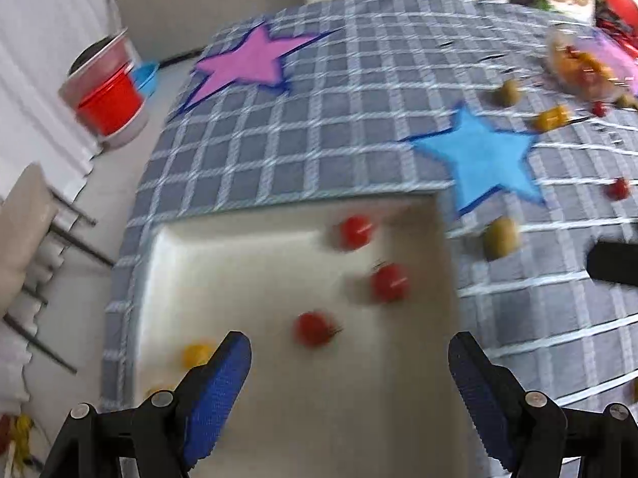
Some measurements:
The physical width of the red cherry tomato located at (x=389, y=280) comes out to 2.2 cm.
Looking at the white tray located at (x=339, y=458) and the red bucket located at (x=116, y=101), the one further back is the red bucket.
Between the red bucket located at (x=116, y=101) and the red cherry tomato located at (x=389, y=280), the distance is 153.8 cm.
